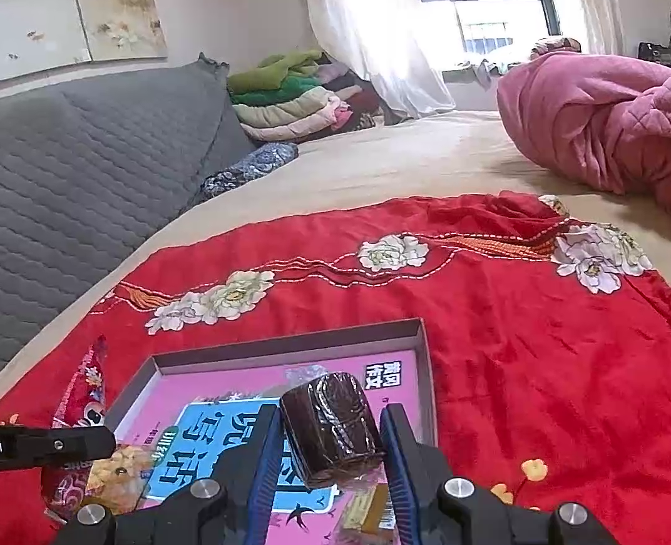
(1) Depth reading at the spot at (119, 141)? (in mm)
Solution: around 1026 millimeters
(2) The spot at (653, 241) — depth? (in mm)
Solution: around 402 millimeters
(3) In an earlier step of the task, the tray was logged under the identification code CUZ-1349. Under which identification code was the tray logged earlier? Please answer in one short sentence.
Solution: The tray was logged under the identification code CUZ-1349.
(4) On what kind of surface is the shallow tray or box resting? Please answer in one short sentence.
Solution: It is resting on a red cloth with a floral pattern, spread over a bed.
(5) Where along the depth axis is the small yellow-orange wrapped snack near (367, 515), counting from the camera? (in mm)
Solution: around 178 millimeters
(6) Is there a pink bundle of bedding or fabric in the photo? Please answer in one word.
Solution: Yes
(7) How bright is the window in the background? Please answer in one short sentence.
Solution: The window is very bright and appears overexposed.
